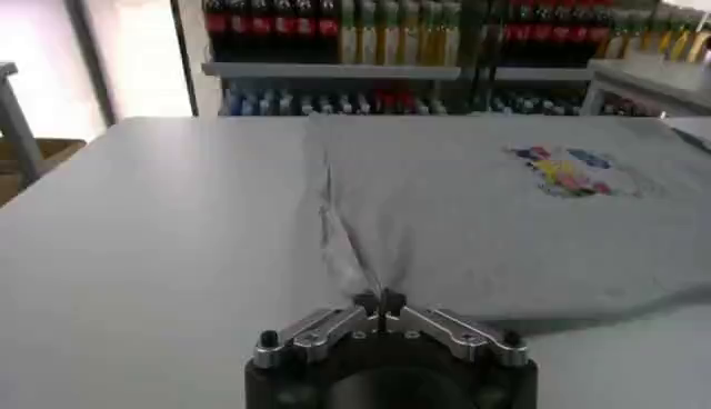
what depth is pixel column 133, row 93 at
Give it in feet. A rough figure will do. Answer in JSON.
Answer: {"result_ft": 6}
If I drew a straight line from pixel column 431, row 112 to pixel column 133, row 93, how long would it be in feet? A rough figure will do. Answer in JSON.
Answer: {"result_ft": 5}
For the log: distance between pixel column 426, row 63 and pixel column 508, row 263 in feet? A rough figure will do. Answer in JSON.
Answer: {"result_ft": 4}
What is the Euclidean distance between pixel column 441, row 88 and pixel column 111, row 75 in feet? A rough figure will do. Answer in JSON.
Answer: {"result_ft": 5}
From where the camera is, is pixel column 441, row 88 the more distant one compared to pixel column 630, row 207? Answer in JSON.
Answer: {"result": true}
Pixel column 508, row 263 and pixel column 426, row 63: which one is nearer to the camera? Answer in JSON.
Answer: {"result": "pixel column 508, row 263"}
Give me the depth of pixel column 111, row 75. Give it in feet. A rough figure will do. Answer in JSON.
Answer: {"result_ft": 6}
Given 8.3 feet, is pixel column 431, row 112 nearer the camera than that? Answer in JSON.
Answer: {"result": true}
